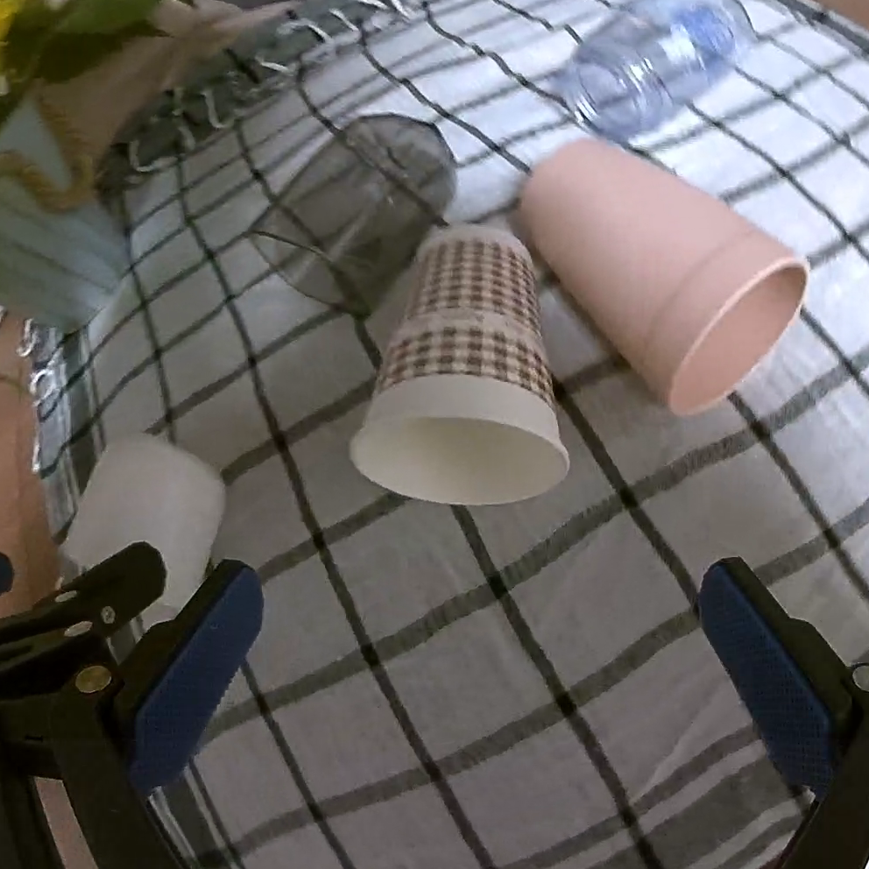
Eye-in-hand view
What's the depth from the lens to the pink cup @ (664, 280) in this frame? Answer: 0.160 m
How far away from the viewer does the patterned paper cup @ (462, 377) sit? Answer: 0.160 m
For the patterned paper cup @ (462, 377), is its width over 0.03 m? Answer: yes
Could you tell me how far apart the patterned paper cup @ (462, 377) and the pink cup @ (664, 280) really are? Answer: 0.070 m
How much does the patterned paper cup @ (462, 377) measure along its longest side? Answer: 0.104 m
